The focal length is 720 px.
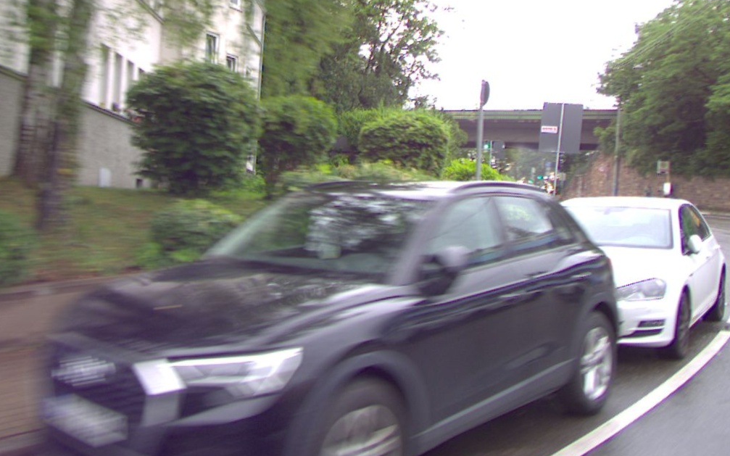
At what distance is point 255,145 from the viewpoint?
10.6 m

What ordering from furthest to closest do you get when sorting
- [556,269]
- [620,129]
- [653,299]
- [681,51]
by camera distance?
[620,129], [681,51], [653,299], [556,269]

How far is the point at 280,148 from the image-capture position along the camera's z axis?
38.4 ft

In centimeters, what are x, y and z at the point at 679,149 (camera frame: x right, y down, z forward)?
(2392, -599, 6085)

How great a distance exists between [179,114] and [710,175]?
52.3 m

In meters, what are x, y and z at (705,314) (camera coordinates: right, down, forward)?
(3.42, 0.84, 8.18)

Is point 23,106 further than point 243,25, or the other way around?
point 23,106

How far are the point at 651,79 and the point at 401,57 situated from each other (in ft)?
61.5

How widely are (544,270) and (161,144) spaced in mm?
6669

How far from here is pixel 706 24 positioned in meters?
48.6

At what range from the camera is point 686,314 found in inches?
287

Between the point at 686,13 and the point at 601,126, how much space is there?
845 inches

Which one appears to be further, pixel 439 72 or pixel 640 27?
pixel 640 27

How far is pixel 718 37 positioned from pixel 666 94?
8.98m

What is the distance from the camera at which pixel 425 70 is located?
62444 millimetres

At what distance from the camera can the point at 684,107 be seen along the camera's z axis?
60884mm

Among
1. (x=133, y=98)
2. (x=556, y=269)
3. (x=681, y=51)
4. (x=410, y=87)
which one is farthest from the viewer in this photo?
(x=410, y=87)

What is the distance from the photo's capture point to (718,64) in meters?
50.0

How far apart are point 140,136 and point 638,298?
22.6 ft

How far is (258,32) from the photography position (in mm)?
7352

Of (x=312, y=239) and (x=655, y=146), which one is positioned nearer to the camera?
(x=312, y=239)

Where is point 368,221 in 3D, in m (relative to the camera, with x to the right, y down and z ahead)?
(0.01, -0.05, 5.23)

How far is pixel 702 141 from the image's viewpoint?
59.7 m
